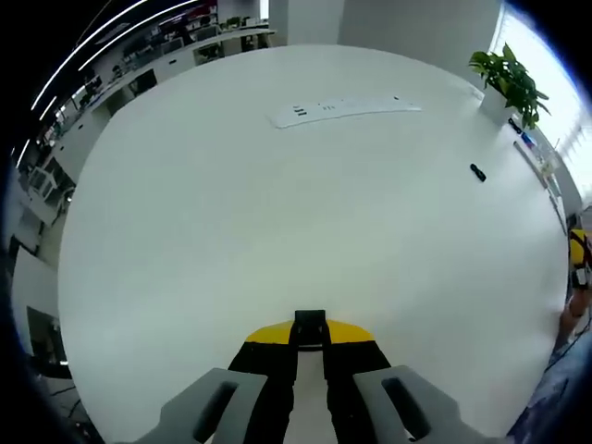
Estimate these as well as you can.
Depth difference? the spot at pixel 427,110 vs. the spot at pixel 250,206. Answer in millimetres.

The spot at pixel 427,110 sits 113 mm further back.

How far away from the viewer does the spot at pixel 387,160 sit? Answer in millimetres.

I'd say 192 mm.

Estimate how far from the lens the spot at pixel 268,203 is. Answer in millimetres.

Somewhere near 162 mm.

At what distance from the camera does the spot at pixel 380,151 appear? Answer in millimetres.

The camera is 198 mm from the spot at pixel 380,151.

